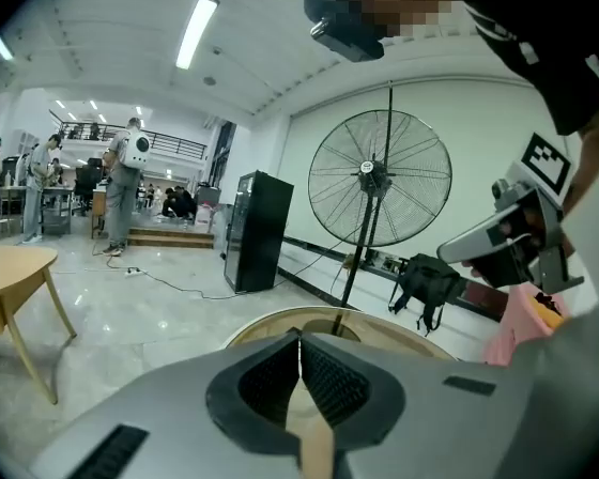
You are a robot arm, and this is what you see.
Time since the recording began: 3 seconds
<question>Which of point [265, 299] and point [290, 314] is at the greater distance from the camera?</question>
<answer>point [265, 299]</answer>
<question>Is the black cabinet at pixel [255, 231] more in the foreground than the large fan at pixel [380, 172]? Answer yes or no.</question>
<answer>no</answer>
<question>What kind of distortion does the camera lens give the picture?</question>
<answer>Wide-angle, fisheye-like curving</answer>
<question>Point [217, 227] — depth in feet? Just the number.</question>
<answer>9.3</answer>
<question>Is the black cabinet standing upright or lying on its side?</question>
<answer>Standing upright</answer>
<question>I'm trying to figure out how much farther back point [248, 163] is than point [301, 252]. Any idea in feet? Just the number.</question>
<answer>4.0</answer>
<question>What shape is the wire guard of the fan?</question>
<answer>Round</answer>
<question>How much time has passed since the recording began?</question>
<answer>3 seconds have passed since the recording began.</answer>
